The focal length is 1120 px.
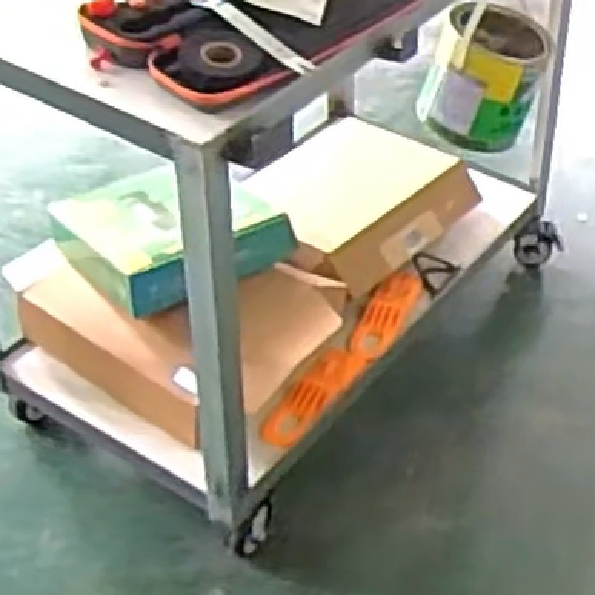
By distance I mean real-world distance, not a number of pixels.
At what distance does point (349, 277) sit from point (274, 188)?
198 millimetres

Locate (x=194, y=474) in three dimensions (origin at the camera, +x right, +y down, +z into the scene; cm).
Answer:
(-14.3, 24.8, 160.9)

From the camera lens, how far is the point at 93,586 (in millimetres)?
1626

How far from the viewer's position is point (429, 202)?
6.230 ft

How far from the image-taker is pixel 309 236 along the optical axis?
6.275 feet

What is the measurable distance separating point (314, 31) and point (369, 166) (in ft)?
2.156

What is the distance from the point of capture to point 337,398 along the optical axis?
173.3cm

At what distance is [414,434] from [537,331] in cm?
32.4

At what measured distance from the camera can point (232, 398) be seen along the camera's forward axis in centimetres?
140.7

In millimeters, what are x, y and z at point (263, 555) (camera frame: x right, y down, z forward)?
(-47, 369, 1638)

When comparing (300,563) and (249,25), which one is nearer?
(249,25)

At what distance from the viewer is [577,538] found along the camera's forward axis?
1.639 meters

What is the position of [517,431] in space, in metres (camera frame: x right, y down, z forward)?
(0.359, 0.218, 1.818)

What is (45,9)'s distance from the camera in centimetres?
139.2

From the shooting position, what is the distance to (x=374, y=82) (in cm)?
227.4

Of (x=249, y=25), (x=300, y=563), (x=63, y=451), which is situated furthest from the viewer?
(x=63, y=451)

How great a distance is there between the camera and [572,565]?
1.603m

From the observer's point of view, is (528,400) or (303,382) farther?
(528,400)

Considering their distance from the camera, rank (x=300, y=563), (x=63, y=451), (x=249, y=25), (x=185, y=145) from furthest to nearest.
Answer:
(x=63, y=451), (x=300, y=563), (x=249, y=25), (x=185, y=145)

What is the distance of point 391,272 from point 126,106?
0.711 metres

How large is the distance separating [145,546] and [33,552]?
0.160 metres

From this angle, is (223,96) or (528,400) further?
(528,400)

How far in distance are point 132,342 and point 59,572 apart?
1.124 ft
